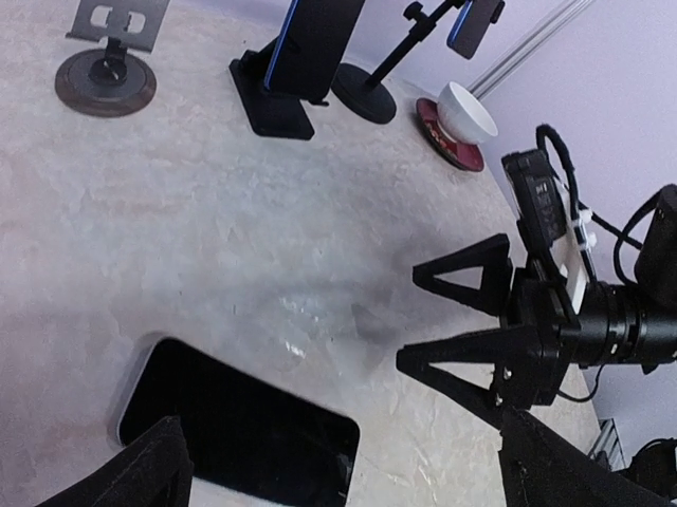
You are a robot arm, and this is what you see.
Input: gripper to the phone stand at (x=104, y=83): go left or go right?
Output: left
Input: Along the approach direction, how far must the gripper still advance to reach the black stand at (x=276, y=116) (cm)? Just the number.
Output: 31.3
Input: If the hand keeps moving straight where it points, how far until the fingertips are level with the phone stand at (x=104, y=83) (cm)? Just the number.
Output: 21.9
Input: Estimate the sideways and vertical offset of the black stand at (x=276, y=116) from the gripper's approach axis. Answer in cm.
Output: 6.2 to the left and 5.6 up
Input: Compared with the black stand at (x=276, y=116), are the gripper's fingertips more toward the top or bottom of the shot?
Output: bottom
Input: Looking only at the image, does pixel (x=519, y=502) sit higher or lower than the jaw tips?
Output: lower
